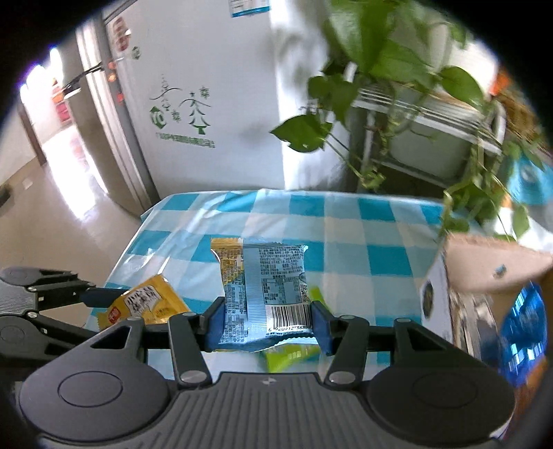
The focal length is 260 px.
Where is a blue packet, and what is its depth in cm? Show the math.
Position in the image: (262, 275)
Edges: (225, 295), (307, 289)
Size in the image = sqrt((307 - 225)**2 + (295 - 289)**2) = 82 px
True size ~ 4.5 cm
Depth = focal length * true size / size in the image = 260 * 4.5 / 82 = 14.3 cm
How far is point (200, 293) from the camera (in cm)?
27.8
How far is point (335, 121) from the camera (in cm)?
44.2
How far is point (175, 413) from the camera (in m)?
0.041
